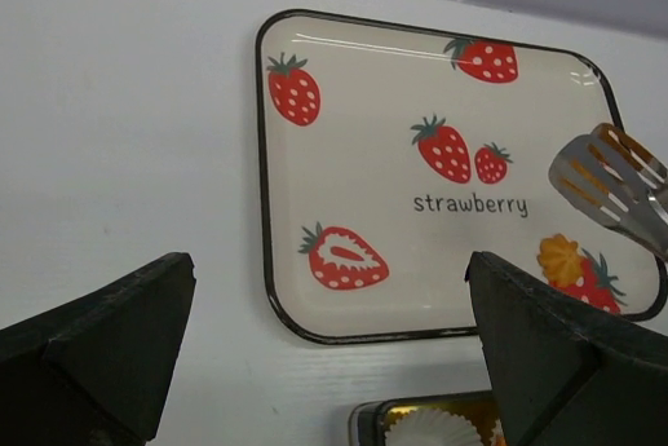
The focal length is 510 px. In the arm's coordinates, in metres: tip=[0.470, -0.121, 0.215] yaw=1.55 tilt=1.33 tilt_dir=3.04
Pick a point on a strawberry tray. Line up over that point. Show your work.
Strawberry tray: pixel (411, 141)
Where the gripper would land: (243, 356)
Offset right in the image ~ 0.119 m
Offset up in the image ~ 0.174 m
Image right, in the arm's axes = (cos(yaw), sin(yaw)) = (cos(1.55), sin(1.55)) = (0.021, 1.000)
Image up, in the arm's axes = (-sin(yaw), cos(yaw)) = (-1.000, 0.021)
Move = offset right * image right + offset up * image up = 0.119 * (0.021, 1.000) + 0.174 * (-1.000, 0.021) = (-0.172, 0.123) m
Goal = tip + move = (0.470, -0.121) + (-0.172, 0.123) = (0.298, 0.002) m
Distance to move = sqrt((-0.172)**2 + 0.123**2) = 0.211 m
Already lined up (within 0.02 m)? 0.211 >= 0.02, so no
